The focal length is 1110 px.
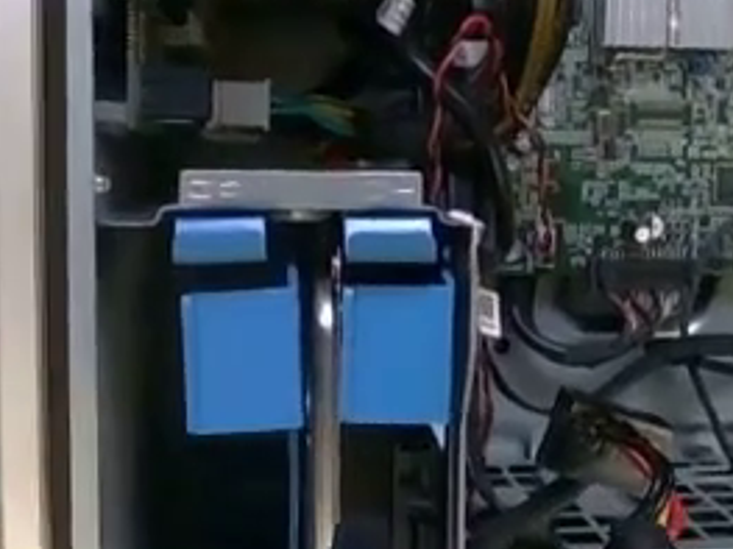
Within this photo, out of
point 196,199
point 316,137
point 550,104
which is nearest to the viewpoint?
point 196,199

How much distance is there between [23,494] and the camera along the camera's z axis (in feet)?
1.208

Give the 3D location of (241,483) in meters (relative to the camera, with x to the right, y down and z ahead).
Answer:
(-0.038, 0.065, 0.345)

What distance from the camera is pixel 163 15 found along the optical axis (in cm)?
22.7

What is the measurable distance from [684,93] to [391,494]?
19.0cm

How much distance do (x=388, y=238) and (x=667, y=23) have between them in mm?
176

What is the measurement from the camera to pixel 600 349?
348mm

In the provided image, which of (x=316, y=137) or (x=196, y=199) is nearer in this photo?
(x=196, y=199)

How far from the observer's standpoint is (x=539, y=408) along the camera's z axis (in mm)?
359

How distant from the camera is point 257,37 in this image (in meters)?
0.333

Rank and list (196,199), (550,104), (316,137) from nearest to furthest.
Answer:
(196,199) < (316,137) < (550,104)

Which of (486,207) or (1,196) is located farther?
(1,196)

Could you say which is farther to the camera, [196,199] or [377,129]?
[377,129]

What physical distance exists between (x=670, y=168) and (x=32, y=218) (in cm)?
20.5

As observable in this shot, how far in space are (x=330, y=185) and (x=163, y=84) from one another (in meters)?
0.041

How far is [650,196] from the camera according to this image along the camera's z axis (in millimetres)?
348

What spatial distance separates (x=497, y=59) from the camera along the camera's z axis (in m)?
0.273

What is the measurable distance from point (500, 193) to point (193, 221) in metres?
0.094

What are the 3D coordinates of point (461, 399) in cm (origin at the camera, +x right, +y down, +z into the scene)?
(1.8, 2.4, 21.2)

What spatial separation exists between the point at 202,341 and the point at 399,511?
51 millimetres

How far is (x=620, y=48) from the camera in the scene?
342mm

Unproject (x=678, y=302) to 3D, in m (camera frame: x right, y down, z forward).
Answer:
(0.100, 0.009, 0.347)

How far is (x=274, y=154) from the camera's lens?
0.912 ft
